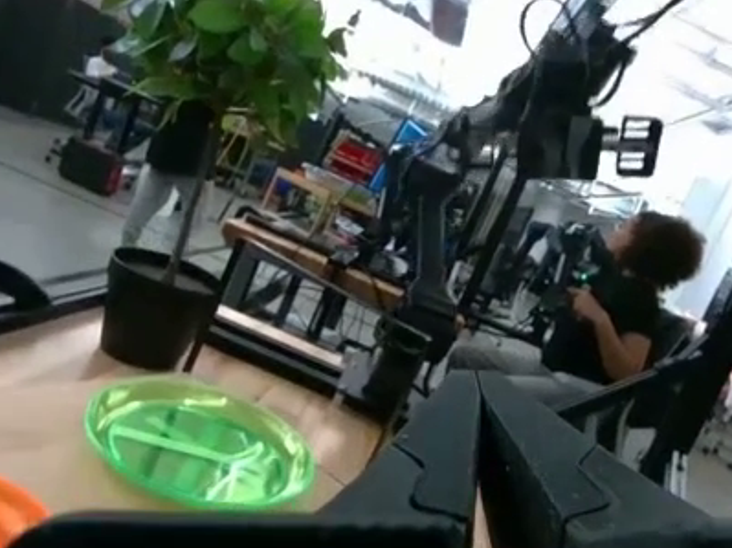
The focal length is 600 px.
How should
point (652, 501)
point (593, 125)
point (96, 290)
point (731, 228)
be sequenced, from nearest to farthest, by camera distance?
1. point (652, 501)
2. point (593, 125)
3. point (96, 290)
4. point (731, 228)

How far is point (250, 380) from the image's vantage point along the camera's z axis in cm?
71.1

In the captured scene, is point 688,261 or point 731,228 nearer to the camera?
point 688,261

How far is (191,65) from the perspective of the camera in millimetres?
552

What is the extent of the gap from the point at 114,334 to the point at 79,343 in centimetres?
4.1

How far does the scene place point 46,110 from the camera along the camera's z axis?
5412 mm

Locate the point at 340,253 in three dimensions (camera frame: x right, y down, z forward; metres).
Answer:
(-0.075, -0.063, 1.908)

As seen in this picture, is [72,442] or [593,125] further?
[593,125]

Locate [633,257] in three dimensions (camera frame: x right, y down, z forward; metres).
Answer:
(0.894, -0.056, 1.901)

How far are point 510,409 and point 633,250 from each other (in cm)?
201.8

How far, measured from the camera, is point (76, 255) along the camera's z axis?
3.664m

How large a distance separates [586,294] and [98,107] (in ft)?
15.315

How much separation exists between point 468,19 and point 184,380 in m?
4.810

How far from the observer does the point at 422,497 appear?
2.35 inches

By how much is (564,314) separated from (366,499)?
83.35 inches

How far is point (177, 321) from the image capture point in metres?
0.610

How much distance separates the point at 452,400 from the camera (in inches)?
3.45

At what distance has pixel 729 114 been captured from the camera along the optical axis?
4203mm

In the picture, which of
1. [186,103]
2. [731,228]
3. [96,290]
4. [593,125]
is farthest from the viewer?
[731,228]

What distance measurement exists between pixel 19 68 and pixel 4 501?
235.78 inches

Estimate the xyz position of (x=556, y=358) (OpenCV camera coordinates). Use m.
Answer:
(0.688, 0.303, 2.070)

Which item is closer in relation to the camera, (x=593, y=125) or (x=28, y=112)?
(x=593, y=125)

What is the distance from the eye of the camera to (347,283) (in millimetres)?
1789
